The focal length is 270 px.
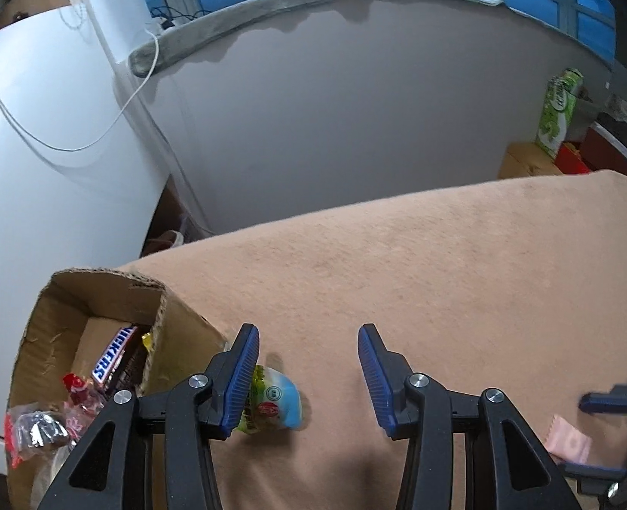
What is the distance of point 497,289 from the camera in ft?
0.446

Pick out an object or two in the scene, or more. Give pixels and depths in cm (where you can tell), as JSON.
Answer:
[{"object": "tan cloth-covered table", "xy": [443, 278], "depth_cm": 14.8}, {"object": "cardboard box", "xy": [39, 321]}, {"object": "green carton", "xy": [557, 114]}, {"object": "grey wall", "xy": [357, 106], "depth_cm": 51.0}, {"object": "white cabinet", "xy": [35, 192]}, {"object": "sachet", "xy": [570, 443]}]

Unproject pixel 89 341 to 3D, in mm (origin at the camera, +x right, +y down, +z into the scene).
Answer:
(-193, 73, 158)

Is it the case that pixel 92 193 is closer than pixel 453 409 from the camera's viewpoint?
No

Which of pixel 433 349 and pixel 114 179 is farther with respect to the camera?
pixel 114 179

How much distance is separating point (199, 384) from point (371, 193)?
0.707 metres

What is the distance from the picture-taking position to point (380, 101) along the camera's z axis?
0.503 m

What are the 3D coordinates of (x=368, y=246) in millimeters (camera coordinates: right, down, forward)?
(36, -5, 171)

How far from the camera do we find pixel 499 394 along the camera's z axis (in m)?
0.061

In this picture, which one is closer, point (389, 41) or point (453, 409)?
point (453, 409)

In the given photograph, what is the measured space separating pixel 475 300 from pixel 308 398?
111 mm

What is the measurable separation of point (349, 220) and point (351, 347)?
9.1 centimetres

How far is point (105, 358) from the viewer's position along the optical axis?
11.1cm

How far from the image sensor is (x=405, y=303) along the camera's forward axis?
144mm

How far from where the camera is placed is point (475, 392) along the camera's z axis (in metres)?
0.106

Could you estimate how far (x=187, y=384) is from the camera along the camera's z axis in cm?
7.2

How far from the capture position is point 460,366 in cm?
11.6

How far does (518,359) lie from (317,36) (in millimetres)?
558
